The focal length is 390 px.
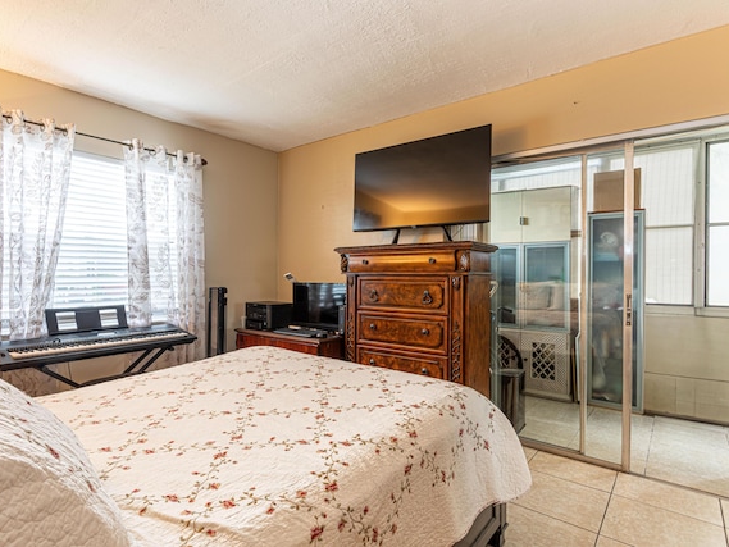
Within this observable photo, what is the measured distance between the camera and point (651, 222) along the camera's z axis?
373cm

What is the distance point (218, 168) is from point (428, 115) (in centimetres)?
206

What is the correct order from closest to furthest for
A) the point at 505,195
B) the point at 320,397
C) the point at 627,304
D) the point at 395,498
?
the point at 395,498 < the point at 320,397 < the point at 627,304 < the point at 505,195

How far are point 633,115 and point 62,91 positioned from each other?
392 centimetres

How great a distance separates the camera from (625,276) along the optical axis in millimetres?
2571

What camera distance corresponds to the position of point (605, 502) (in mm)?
2224

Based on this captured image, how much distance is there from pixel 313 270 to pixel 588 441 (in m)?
2.76

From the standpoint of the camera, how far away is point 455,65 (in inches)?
102

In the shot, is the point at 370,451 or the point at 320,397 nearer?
the point at 370,451

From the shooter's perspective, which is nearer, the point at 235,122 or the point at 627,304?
the point at 627,304

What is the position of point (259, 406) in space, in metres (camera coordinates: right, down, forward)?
(-0.38, 0.48, 1.41)

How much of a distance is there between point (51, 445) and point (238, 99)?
2943mm

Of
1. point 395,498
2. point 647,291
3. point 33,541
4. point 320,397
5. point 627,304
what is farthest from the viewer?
point 647,291

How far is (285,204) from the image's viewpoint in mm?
4349

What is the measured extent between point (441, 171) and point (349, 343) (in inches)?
59.1

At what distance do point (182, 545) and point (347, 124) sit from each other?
11.5 feet

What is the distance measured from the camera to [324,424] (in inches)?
48.9

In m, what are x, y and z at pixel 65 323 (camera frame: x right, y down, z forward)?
(-2.13, 0.36, 2.72)

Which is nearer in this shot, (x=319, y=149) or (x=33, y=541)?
(x=33, y=541)

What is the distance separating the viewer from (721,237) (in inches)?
139

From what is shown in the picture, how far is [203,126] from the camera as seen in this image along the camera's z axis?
11.8 feet

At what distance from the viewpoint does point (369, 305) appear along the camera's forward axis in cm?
298

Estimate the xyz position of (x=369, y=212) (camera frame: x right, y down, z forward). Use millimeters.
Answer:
(41, -535, 3409)
